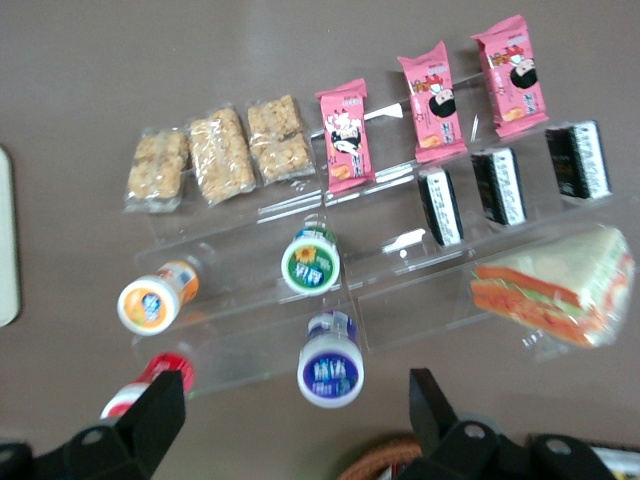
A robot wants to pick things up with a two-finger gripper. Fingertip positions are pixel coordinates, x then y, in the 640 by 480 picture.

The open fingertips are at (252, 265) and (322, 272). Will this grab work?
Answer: No

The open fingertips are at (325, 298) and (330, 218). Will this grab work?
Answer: No

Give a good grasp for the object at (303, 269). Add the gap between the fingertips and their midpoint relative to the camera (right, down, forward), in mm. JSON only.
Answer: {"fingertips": [[276, 249], [348, 267]], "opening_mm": 75, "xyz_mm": [-12, 19, 394]}

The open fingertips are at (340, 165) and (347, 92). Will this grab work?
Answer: No

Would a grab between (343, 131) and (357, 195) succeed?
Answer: No

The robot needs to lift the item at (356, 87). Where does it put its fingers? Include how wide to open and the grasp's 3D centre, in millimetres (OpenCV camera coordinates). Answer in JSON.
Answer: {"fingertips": [[317, 143], [372, 135]], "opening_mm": 68, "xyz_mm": [25, -123, 471]}

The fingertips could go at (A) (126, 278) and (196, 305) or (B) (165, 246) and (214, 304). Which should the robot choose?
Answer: A

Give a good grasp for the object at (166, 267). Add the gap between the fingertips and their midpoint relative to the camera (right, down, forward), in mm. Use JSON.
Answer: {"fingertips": [[134, 270], [181, 328]], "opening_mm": 79, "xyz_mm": [-178, 64, 411]}

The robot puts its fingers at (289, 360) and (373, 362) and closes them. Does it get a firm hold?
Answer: Yes

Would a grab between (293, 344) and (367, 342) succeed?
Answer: Yes

